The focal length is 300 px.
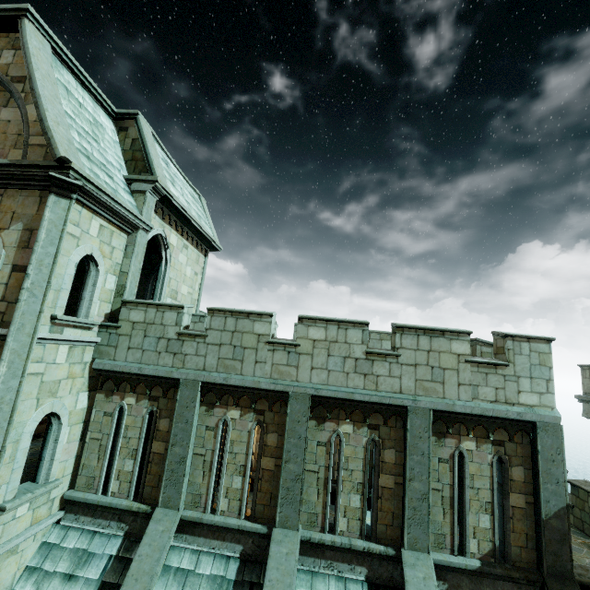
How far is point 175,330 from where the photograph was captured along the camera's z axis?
895 centimetres

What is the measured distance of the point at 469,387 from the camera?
7.89 metres

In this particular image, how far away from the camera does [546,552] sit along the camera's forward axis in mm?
6953

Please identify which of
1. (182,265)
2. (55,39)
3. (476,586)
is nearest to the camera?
(476,586)

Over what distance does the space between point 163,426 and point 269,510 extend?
3760 mm

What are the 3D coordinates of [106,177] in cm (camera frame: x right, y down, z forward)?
(-579, -361, 906)

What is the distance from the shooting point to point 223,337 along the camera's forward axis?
28.7 ft

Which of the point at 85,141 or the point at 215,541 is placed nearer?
the point at 215,541

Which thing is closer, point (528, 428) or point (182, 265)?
point (528, 428)

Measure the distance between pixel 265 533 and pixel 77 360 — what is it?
700 cm

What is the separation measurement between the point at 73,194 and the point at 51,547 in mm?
9204

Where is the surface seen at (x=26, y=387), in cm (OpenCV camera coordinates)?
(-645, 222, 708)

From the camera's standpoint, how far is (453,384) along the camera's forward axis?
7926 millimetres

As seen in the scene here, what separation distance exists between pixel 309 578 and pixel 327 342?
576cm

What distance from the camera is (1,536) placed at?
22.3 feet

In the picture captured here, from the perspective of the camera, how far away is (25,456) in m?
7.17

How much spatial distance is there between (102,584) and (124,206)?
9992mm

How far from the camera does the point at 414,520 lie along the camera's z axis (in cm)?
733

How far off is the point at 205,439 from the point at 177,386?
1702 mm

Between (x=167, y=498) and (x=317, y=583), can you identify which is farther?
(x=167, y=498)

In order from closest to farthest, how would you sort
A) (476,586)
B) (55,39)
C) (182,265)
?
(476,586)
(55,39)
(182,265)

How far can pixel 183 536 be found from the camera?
25.9 feet

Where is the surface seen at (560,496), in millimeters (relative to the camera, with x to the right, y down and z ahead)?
(6429, 4886, 7156)
